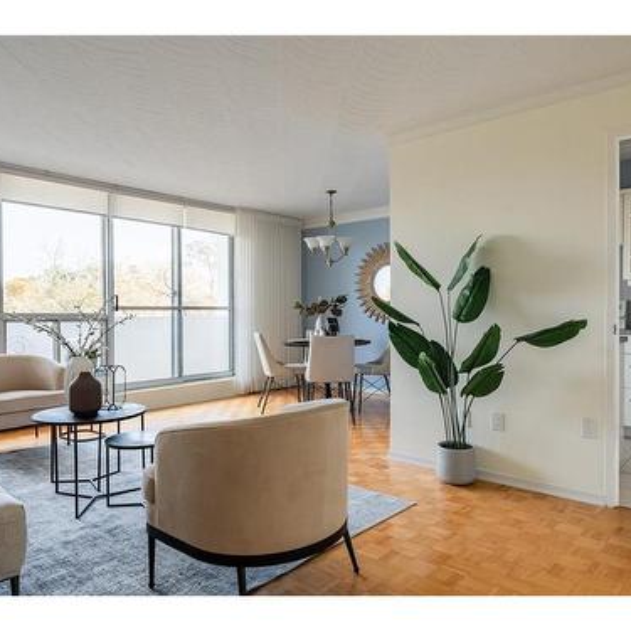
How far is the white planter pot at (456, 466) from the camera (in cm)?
318.9
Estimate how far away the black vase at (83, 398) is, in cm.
287.7
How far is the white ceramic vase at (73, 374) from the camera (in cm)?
322.1
